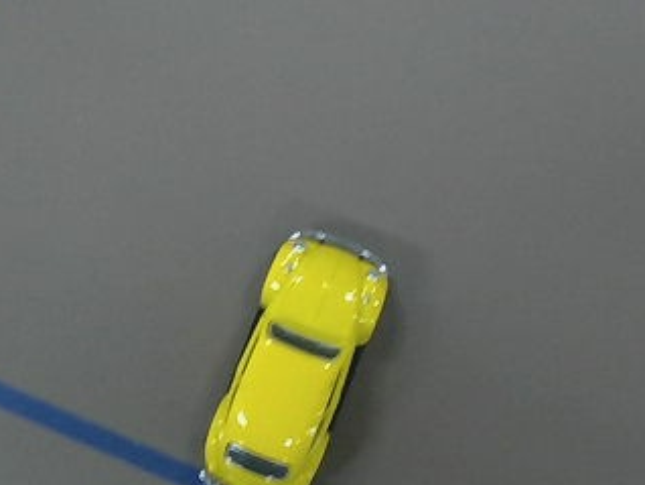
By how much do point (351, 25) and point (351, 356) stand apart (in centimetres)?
13.9

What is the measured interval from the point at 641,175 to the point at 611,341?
7.2cm

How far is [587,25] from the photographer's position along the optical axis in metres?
0.400

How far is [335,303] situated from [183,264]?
7.1cm

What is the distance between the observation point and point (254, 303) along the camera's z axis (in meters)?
0.401

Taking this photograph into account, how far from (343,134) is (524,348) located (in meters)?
0.119

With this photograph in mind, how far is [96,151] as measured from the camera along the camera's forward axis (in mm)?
405

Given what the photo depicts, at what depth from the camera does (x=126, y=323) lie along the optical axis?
403 millimetres

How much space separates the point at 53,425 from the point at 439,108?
213 mm

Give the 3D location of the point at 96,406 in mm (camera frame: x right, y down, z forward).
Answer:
(-97, 71, 402)

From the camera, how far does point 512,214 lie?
40.1 cm

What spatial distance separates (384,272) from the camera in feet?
1.279

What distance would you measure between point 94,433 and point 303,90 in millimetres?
172

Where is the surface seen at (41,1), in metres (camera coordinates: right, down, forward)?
(-0.118, -0.102, 0.405)

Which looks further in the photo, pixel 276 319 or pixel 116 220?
pixel 116 220

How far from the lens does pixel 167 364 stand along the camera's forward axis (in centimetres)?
40.2

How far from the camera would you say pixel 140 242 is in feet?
1.324

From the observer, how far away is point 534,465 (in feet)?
1.305

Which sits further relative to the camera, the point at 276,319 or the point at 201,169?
the point at 201,169

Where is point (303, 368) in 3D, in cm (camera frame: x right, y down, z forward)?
(-0.8, 5.0, 37.5)
